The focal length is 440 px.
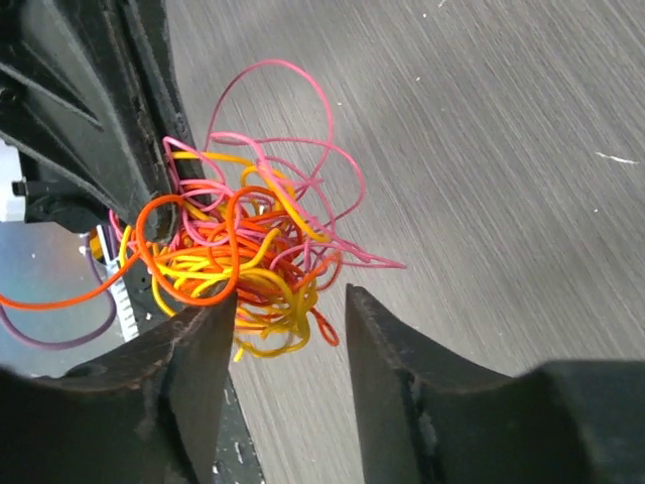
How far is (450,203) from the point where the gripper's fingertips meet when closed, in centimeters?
24.4

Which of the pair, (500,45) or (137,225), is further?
(500,45)

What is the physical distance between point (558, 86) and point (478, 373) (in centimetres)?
32.1

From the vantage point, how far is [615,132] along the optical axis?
31.5cm

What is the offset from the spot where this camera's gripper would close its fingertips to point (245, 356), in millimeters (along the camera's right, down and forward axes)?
(-66, 97, 281)

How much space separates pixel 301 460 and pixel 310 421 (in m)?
0.037

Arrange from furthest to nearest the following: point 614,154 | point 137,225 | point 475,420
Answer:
1. point 614,154
2. point 137,225
3. point 475,420

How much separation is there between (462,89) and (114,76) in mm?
309

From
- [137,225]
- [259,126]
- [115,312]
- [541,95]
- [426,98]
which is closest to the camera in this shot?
[137,225]

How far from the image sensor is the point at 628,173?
0.310 m

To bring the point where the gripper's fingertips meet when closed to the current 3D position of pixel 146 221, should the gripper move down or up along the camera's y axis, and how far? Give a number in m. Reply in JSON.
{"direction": "up", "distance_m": 0.024}

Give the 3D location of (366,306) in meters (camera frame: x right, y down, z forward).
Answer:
(0.012, 0.017, 0.120)

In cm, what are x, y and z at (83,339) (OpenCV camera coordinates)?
(-29.0, 11.8, 50.8)

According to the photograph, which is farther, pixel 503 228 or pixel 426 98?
pixel 426 98

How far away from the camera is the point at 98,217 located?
41.1cm

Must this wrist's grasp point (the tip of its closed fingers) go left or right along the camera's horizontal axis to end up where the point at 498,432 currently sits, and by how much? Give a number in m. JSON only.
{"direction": "right", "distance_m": 0.026}

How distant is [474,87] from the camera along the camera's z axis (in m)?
0.358

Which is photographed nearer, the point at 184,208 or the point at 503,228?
the point at 184,208

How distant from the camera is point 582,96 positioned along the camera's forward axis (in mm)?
325

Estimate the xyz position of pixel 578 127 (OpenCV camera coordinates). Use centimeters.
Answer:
(18.5, -8.3, 32.4)

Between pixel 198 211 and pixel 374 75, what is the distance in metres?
0.313

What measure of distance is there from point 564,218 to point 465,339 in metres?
0.115

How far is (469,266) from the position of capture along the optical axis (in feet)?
1.145

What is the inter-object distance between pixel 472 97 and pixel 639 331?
20.6cm

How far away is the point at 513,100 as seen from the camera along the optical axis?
345 mm

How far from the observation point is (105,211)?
0.420 metres

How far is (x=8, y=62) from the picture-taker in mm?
126
